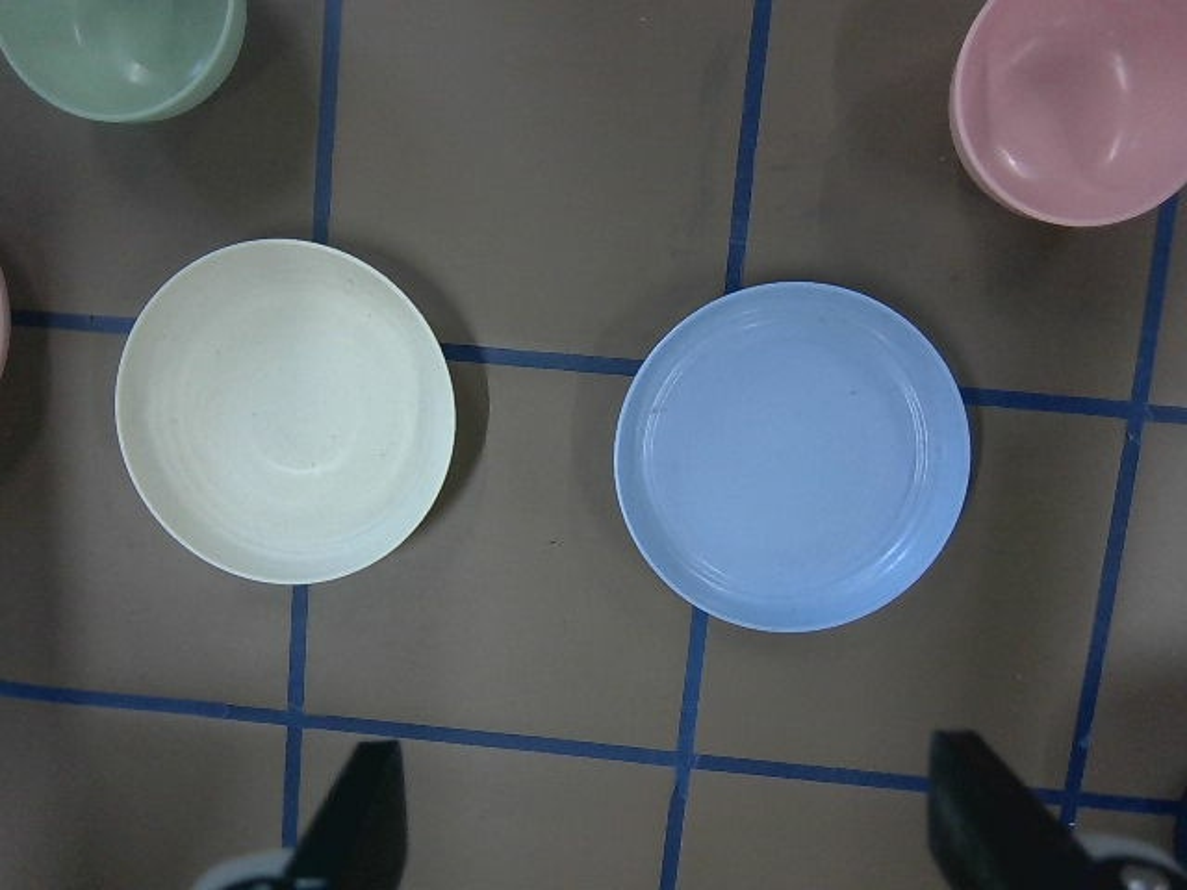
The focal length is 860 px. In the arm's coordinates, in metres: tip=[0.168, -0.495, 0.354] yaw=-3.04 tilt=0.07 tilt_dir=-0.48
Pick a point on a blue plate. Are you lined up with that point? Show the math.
Blue plate: at (792, 440)
Where the gripper would land: (653, 508)
Error right in the picture ~ 0.082 m
Error up in the picture ~ 0.040 m
Picture right, in the arm's axes = (cos(yaw), sin(yaw)) = (cos(-3.04), sin(-3.04)) = (-0.995, -0.101)
Picture up, in the arm's axes = (-sin(yaw), cos(yaw)) = (0.101, -0.995)
Move = error right * picture right + error up * picture up = 0.082 * (-0.995, -0.101) + 0.040 * (0.101, -0.995) = (-0.078, -0.048) m
New position = tip + move = (0.168, -0.495) + (-0.078, -0.048) = (0.090, -0.543) m
Distance to move = sqrt((-0.078)**2 + (-0.048)**2) = 0.092 m
Lined up (within 0.02 m)? 0.092 >= 0.02, so no
